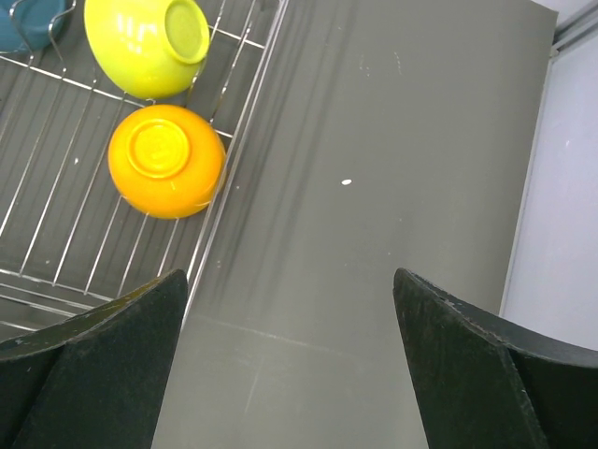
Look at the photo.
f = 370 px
Operator: To centre the orange bowl at (166,156) in the photo, should the camera be panned left or right?
Robot: left
Operator: Cutting the print down the middle and keeping only the right piece, would you still have most of the yellow-green bowl at (148,44)?
Robot: no
Operator: Would the rack at (78,248) sit on the left once the photo is rotated through 180 degrees?
Robot: no
